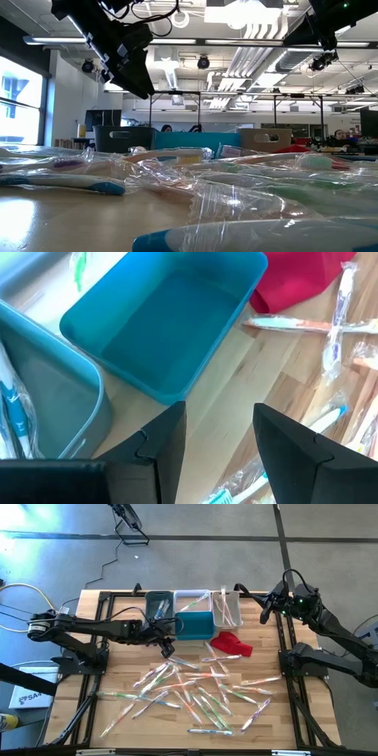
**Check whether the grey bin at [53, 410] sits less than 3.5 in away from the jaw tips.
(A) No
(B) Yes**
A

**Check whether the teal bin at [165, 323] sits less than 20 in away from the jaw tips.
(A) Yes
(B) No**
A

